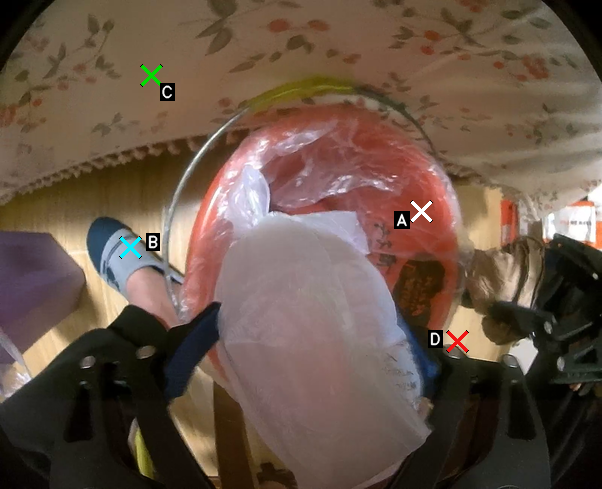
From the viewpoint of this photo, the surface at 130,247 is 320 mm away.
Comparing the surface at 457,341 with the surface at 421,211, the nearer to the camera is the surface at 421,211.
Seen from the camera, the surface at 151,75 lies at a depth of 88 mm.
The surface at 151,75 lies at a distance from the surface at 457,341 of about 1030 mm.
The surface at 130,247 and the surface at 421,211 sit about 445 mm from each other.
